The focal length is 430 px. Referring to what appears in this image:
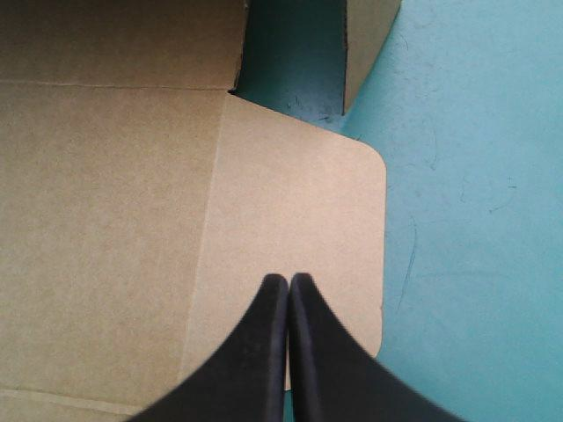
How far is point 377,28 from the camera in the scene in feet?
0.828

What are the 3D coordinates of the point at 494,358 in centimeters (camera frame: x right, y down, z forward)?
(10.4, 8.2, 21.3)

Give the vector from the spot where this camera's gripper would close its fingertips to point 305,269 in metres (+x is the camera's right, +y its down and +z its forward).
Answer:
(0.012, 0.010, 0.112)

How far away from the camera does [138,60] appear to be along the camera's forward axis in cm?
28.9

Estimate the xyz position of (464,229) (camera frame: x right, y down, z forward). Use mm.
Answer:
(99, 21, 236)

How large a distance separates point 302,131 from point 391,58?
75 millimetres

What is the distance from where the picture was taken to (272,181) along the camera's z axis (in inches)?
9.97

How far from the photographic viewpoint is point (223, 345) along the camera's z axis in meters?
0.083

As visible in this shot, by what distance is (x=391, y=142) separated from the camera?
256mm

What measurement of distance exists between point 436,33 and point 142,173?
0.204 meters

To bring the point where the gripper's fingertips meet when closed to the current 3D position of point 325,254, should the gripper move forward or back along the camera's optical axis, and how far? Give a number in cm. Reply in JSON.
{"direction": "forward", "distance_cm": 11.4}

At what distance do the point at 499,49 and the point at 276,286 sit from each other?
0.240m

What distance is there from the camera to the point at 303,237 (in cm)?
24.0

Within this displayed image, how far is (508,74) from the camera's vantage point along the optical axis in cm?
26.5

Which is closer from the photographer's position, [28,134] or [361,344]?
[361,344]

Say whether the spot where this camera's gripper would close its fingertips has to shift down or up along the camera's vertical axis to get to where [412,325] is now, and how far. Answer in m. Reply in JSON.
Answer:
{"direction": "down", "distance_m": 0.036}

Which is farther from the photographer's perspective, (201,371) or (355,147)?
(355,147)

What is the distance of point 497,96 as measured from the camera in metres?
0.261

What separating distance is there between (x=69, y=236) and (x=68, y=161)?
4.8cm

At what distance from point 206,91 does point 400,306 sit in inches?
6.78

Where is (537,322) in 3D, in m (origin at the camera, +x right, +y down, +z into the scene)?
(0.127, 0.065, 0.217)

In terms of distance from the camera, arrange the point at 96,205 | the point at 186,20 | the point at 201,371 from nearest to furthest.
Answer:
the point at 201,371, the point at 96,205, the point at 186,20

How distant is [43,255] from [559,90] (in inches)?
12.33

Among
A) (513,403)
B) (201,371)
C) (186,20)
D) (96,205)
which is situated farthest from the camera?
(186,20)

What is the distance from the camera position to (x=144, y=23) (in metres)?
0.299

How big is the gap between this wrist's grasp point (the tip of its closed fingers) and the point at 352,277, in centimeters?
11.6
